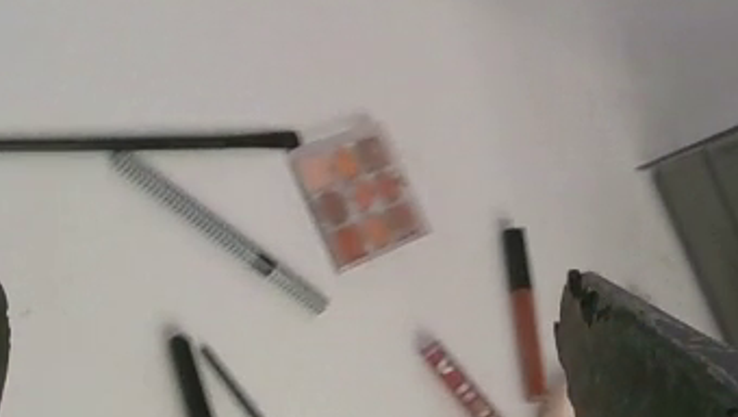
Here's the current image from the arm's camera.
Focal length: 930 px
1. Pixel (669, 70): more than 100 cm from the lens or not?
No
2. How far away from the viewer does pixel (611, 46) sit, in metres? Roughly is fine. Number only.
0.72
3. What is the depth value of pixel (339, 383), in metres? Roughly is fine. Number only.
0.48
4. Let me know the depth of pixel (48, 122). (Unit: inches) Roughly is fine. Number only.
17
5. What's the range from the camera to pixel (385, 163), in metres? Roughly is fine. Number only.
0.53
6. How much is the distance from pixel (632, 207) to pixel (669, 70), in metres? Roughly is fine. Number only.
0.15
